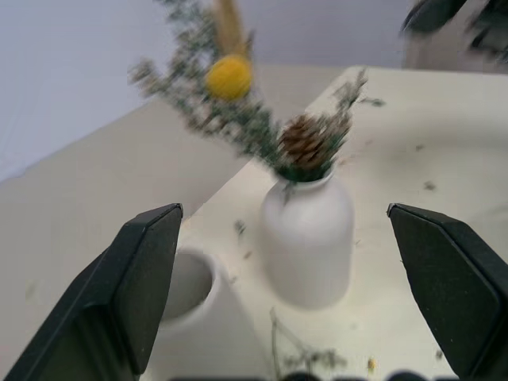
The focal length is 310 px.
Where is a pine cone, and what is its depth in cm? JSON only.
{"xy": [302, 142], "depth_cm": 21.2}
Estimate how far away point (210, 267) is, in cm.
17.4
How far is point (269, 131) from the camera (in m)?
0.196
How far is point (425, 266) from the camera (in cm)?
8.4
